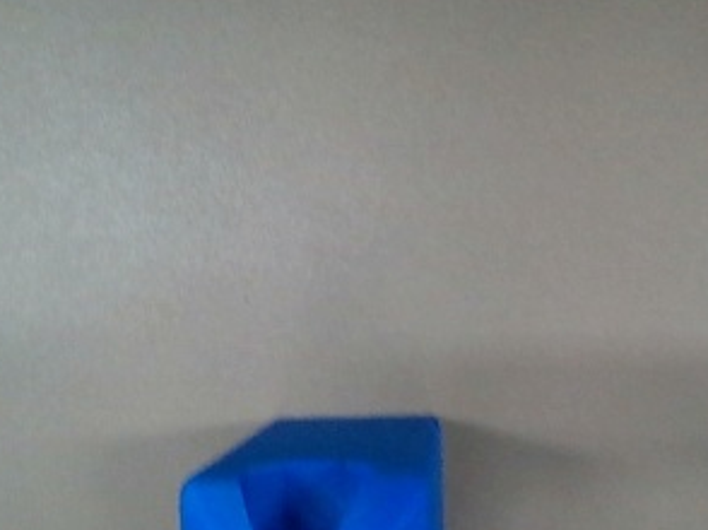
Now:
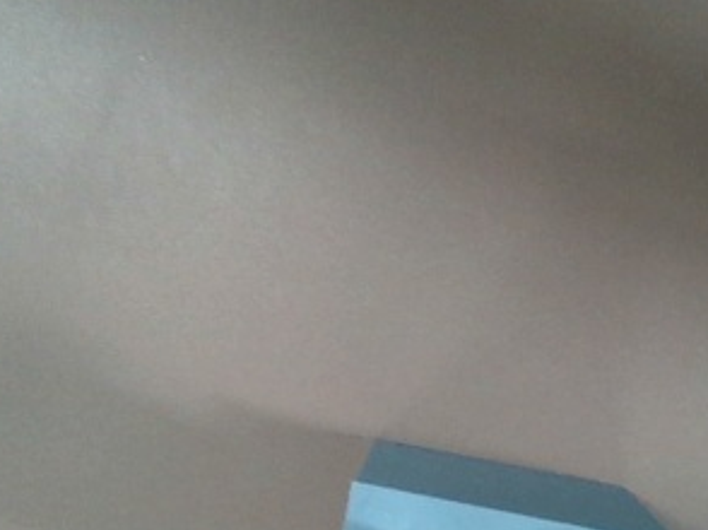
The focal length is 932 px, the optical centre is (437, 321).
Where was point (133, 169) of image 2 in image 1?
out of view
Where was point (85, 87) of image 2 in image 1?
out of view
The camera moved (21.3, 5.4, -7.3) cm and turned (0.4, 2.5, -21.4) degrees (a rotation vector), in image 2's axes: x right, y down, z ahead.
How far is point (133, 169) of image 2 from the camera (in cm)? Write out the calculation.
Match in image 1: out of view, so can't triangulate
Depth by eye ≈ 32.0 cm
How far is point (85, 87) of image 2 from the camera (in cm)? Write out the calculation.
Match in image 1: out of view, so can't triangulate
Depth by eye ≈ 32.0 cm
